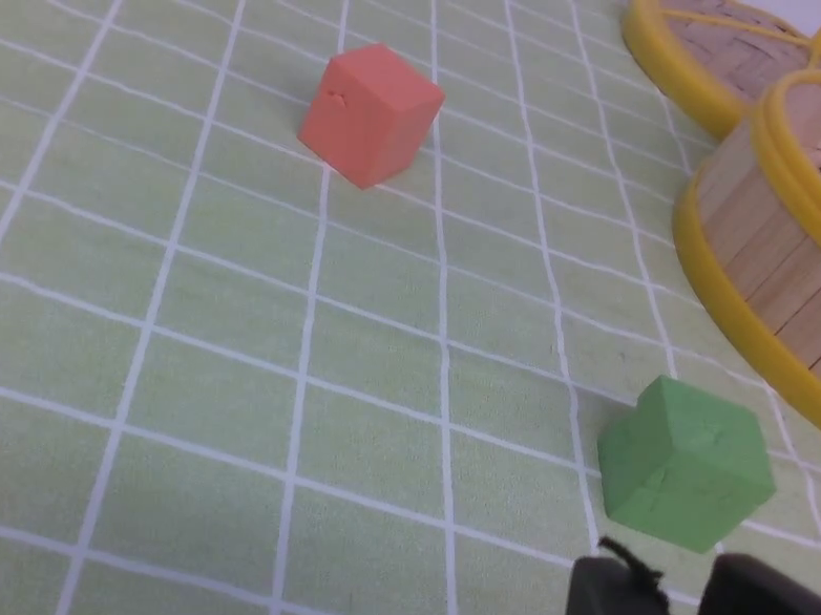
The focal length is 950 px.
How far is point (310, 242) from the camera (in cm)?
33.3
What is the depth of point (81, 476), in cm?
23.1
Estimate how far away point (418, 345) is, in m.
0.317
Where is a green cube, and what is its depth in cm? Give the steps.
Pixel: (686, 468)
Endpoints: (602, 433), (767, 499)
Apparent span = sqrt((767 - 602)**2 + (499 - 433)**2) = 178 px
Real span ~ 5.3 cm
Depth = focal length * real span / apparent span = 950 * 5.3 / 178 = 28.3 cm
